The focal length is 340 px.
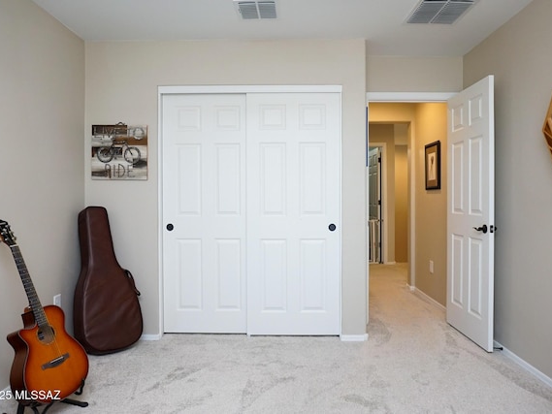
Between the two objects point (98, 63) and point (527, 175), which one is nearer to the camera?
point (527, 175)

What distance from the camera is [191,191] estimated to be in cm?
296

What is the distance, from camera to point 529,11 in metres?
2.29

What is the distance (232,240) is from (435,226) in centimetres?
228

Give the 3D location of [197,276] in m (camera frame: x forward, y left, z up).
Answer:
(2.98, 0.67, -0.60)

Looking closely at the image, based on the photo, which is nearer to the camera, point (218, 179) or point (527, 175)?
point (527, 175)

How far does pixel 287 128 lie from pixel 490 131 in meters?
1.55

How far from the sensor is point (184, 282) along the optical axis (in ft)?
9.79

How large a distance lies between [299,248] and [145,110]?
174 centimetres

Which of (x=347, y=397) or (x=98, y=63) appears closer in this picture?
(x=347, y=397)

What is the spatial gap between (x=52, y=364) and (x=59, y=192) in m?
1.28

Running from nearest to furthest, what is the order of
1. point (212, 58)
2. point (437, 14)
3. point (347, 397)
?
point (347, 397) → point (437, 14) → point (212, 58)

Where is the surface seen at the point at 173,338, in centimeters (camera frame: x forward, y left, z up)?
(290, 86, -110)

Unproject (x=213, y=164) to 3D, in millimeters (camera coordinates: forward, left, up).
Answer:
(2951, 529, 365)

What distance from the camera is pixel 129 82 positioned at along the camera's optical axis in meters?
2.90

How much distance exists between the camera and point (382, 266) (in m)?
6.21

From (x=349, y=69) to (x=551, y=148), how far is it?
1534 millimetres

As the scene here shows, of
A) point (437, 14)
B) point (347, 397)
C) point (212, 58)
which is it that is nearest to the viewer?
point (347, 397)

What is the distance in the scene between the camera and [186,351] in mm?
2661

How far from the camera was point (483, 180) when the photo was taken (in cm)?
257

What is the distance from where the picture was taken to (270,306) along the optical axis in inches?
116

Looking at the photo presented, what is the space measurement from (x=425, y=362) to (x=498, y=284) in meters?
0.88

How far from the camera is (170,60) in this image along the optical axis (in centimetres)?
289
